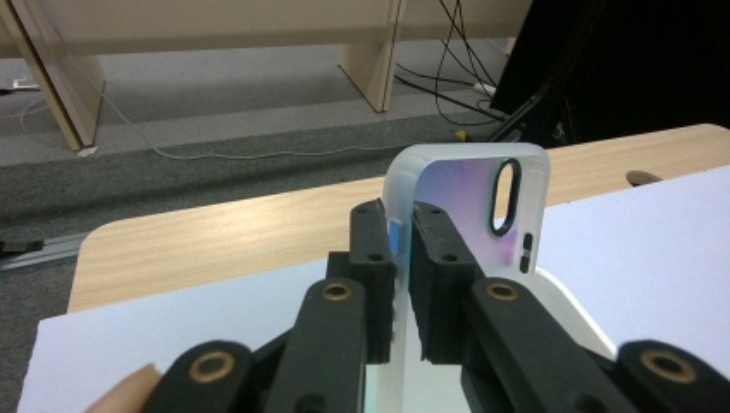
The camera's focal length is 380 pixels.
1. Are the camera and the point at [238, 234] separated by more than 100 millimetres? Yes or no?
Yes
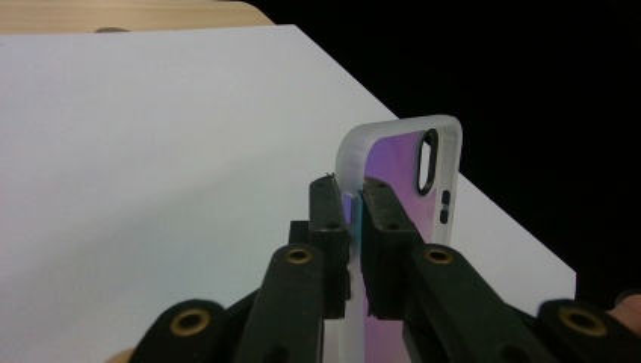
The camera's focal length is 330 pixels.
2. Are the camera and the point at [61, 117] separated by more than 500 millimetres? Yes or no?
No
